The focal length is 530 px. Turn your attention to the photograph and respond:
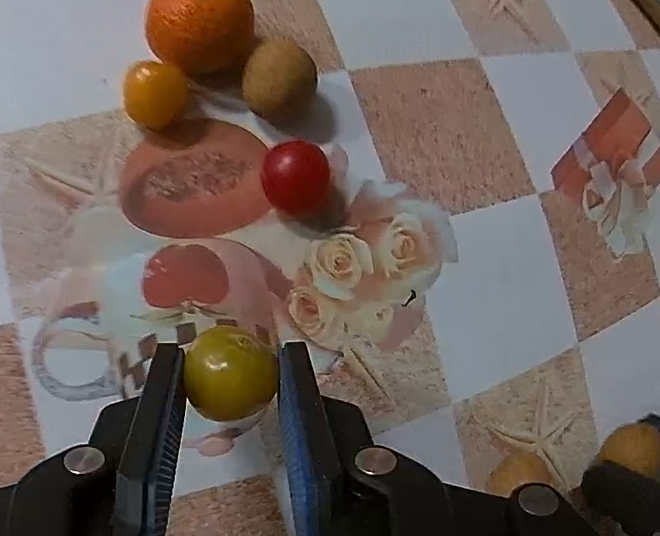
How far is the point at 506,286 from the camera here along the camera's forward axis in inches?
7.74

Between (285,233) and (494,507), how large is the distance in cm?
11.6

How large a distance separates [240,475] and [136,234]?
8.2cm

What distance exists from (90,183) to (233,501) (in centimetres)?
11.1

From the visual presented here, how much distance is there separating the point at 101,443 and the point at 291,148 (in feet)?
0.35

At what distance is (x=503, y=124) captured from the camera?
212 mm

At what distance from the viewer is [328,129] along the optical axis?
0.612ft

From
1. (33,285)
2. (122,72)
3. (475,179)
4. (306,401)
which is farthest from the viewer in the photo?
(475,179)

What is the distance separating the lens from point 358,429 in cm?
9.4

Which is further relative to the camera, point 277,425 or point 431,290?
point 431,290

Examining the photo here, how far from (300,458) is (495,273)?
0.436ft

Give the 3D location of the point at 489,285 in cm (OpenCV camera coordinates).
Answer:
(6.0, 0.7, 19.4)

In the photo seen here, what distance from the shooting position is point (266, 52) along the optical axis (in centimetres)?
16.1

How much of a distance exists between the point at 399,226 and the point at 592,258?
0.10m

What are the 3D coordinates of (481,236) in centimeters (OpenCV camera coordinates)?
(5.8, -1.1, 19.7)

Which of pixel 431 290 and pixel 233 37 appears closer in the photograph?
pixel 233 37

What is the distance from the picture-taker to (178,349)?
112 mm

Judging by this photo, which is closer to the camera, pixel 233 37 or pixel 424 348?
pixel 233 37

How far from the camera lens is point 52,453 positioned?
0.455 ft

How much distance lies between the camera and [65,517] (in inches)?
2.39

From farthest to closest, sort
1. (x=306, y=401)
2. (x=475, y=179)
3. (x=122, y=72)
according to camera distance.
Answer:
(x=475, y=179)
(x=122, y=72)
(x=306, y=401)

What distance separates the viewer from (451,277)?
0.19 meters

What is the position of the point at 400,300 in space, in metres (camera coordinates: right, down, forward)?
(0.024, 0.011, 0.182)
